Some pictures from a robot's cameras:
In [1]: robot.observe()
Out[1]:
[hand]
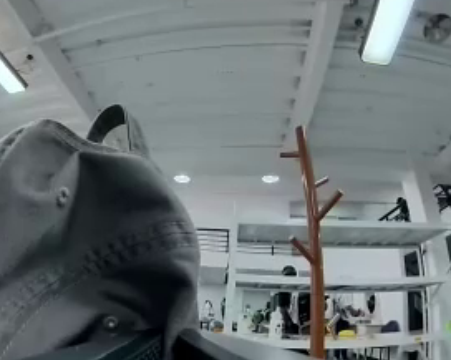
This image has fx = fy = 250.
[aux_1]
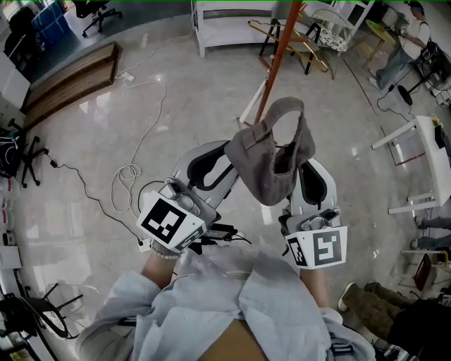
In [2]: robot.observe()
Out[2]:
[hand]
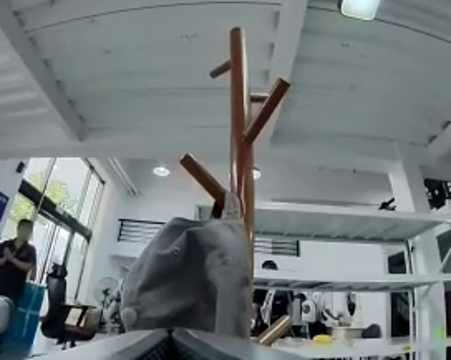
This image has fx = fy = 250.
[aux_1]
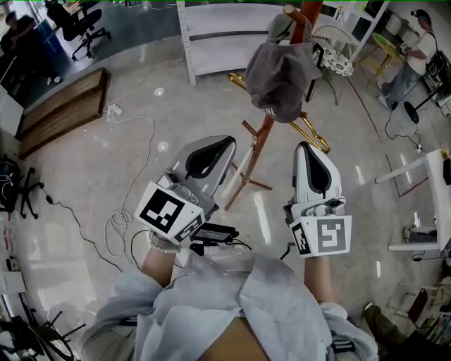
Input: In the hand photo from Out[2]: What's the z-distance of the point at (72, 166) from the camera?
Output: Around 15.0 ft.
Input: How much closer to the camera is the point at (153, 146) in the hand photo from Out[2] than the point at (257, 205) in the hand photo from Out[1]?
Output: 10.5 ft.
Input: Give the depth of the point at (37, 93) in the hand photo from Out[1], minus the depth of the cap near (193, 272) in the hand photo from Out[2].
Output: 5.9 ft.
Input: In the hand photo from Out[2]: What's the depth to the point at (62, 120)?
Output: Around 7.0 ft.
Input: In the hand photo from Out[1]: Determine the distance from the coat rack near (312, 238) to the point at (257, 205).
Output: Around 16.7 ft.
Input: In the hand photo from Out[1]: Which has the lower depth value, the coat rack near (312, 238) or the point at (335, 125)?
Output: The coat rack near (312, 238).
